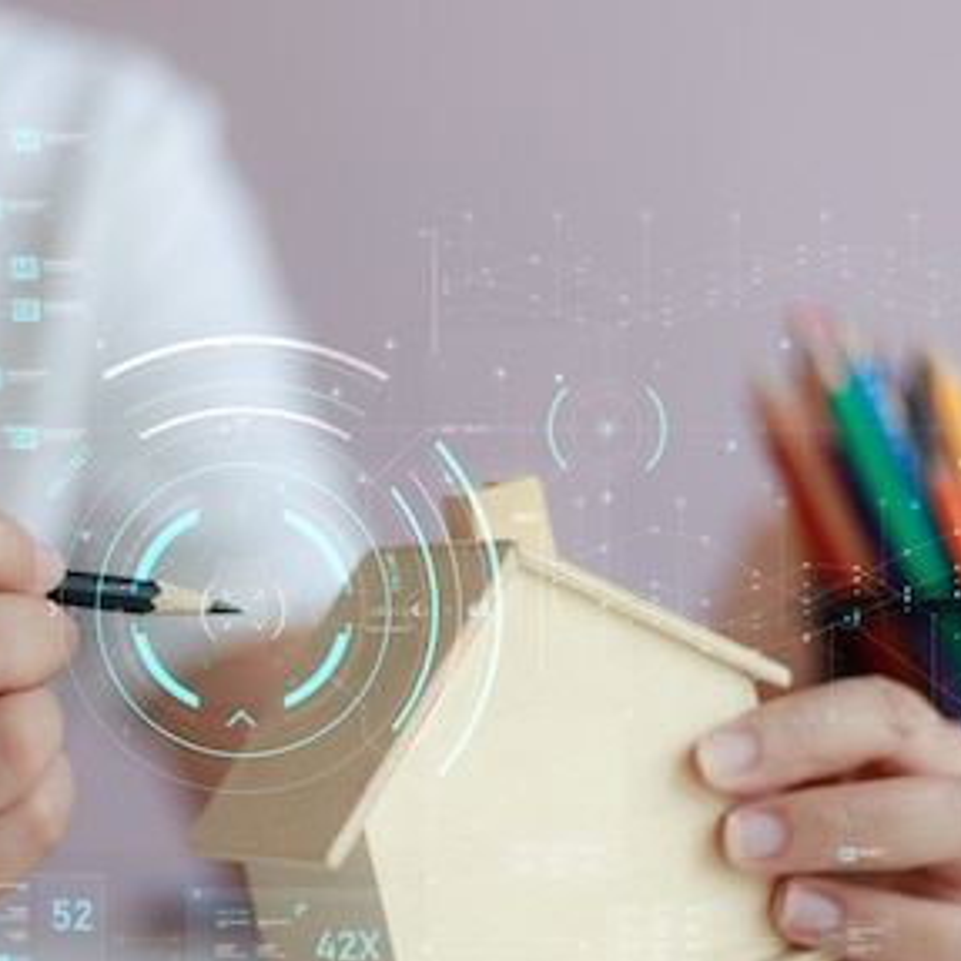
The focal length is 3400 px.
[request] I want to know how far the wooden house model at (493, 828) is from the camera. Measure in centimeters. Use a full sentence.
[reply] Looking through the camera, the wooden house model at (493, 828) is about 73.8 centimeters away.
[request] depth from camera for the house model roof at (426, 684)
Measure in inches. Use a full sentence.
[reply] Seen from the camera, the house model roof at (426, 684) lies at a depth of 28.6 inches.
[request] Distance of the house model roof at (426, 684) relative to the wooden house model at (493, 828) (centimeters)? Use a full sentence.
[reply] The house model roof at (426, 684) lies at a distance from the wooden house model at (493, 828) of about 3.6 centimeters.
